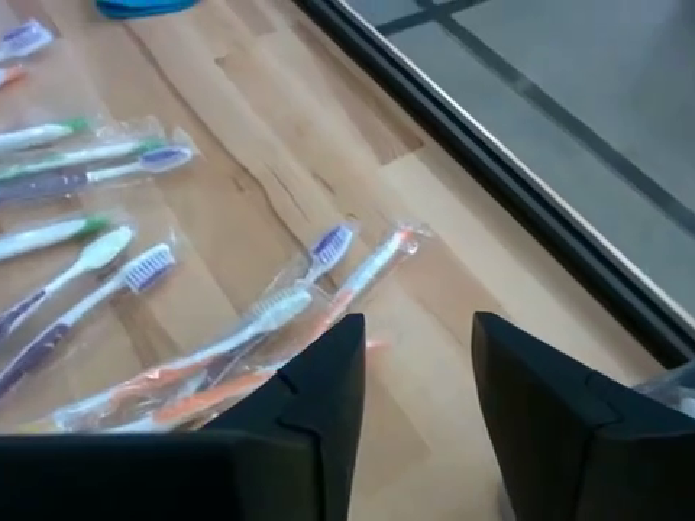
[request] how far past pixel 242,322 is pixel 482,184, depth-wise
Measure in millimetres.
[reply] 57mm.
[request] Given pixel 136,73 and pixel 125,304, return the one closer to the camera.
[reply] Pixel 125,304.
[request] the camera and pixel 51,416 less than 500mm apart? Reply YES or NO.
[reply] YES.
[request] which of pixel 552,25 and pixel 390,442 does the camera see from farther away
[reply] Pixel 552,25.
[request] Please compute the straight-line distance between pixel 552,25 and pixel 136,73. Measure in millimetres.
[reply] 2002mm.
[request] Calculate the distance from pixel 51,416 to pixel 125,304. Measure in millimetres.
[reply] 65mm.
